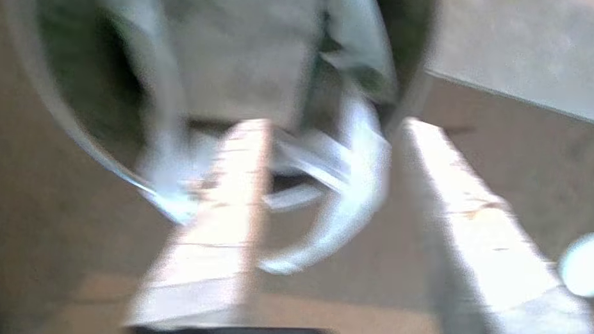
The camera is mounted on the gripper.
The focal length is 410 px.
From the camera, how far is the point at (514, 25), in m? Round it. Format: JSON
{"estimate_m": 0.57}

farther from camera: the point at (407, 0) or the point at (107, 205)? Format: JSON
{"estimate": "point at (107, 205)"}

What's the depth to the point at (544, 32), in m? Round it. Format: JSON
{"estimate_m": 0.58}

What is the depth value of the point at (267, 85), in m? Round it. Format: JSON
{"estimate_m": 0.31}

